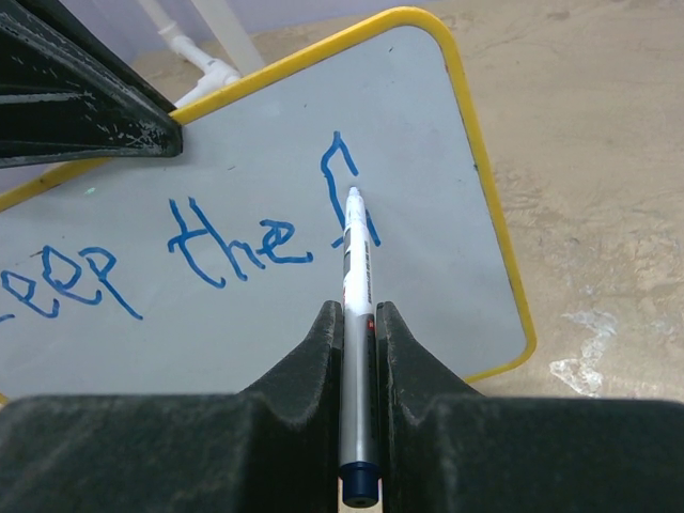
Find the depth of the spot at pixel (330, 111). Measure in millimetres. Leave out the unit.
186

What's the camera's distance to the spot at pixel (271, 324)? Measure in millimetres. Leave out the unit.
243

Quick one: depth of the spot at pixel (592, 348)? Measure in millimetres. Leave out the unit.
281

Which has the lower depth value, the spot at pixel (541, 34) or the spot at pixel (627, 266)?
spot at pixel (627, 266)

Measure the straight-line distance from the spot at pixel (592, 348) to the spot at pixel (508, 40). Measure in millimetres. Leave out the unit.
347

